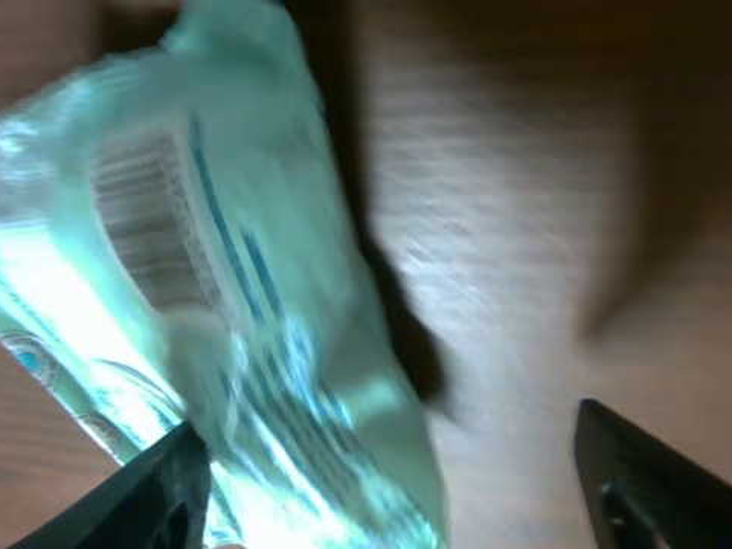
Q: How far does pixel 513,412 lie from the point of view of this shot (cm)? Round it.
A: approximately 12 centimetres
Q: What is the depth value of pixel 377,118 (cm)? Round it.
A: approximately 8 centimetres
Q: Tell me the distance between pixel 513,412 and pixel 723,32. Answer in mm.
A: approximately 84 millimetres
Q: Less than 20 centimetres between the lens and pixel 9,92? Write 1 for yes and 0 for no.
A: 1
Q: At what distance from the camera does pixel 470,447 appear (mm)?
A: approximately 127 millimetres
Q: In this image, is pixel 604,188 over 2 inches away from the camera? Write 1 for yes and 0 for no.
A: 1
